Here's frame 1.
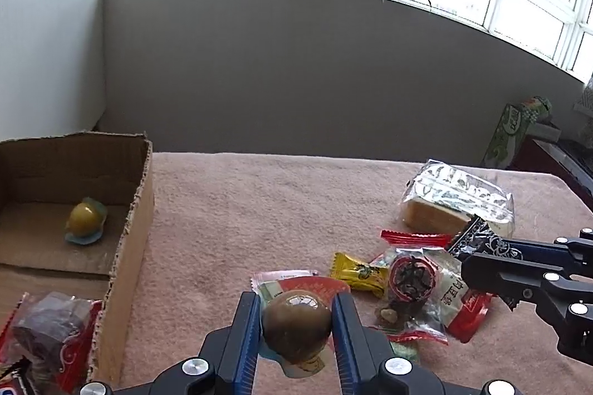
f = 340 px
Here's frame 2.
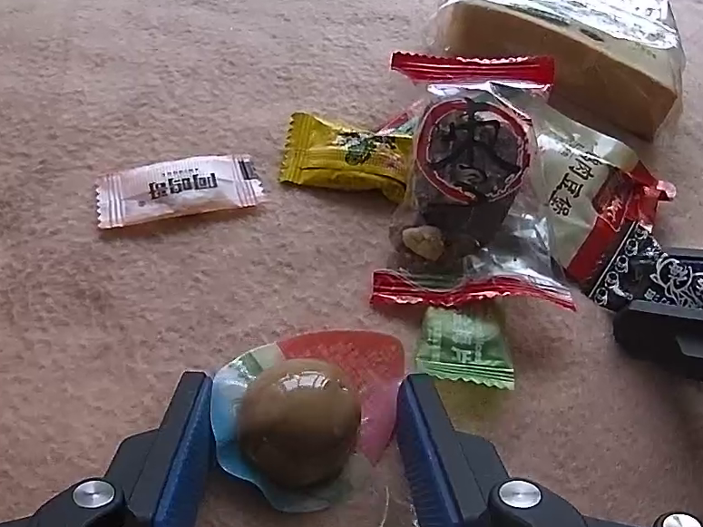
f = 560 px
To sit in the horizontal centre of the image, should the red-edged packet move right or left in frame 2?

Left.

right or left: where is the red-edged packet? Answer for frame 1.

Left.

